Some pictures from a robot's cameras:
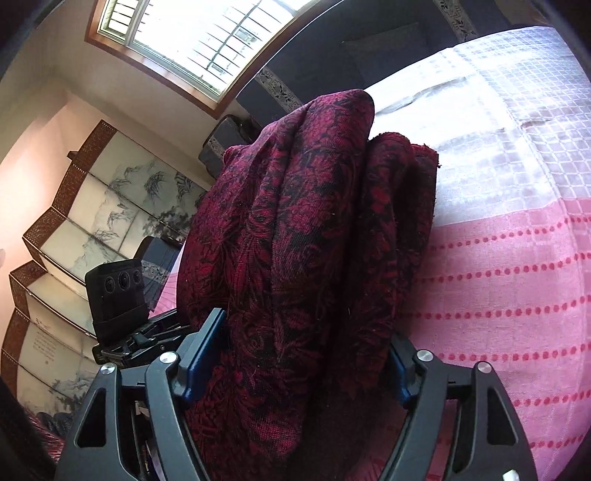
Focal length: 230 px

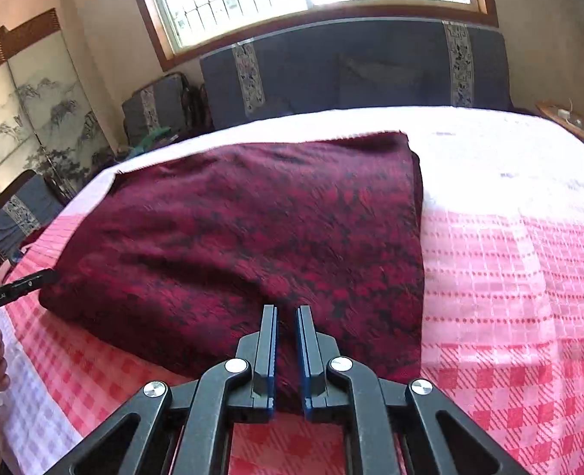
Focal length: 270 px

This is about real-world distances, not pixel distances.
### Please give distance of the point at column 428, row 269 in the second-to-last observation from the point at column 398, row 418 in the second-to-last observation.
Estimated: 0.081 meters.

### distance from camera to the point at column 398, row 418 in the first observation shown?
About 0.079 meters from the camera.

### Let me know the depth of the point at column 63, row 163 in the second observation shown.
Close to 1.333 meters.

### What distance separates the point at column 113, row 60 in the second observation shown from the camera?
Somewhere near 1.266 meters.

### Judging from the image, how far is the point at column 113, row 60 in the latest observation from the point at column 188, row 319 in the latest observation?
That's roughly 2.138 meters.

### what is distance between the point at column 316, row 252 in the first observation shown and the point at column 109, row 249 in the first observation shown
Straight line: 2.281 meters.

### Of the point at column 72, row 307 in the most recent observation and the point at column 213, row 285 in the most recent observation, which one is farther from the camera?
The point at column 72, row 307 in the most recent observation is the more distant one.

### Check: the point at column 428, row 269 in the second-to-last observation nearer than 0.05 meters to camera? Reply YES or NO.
NO

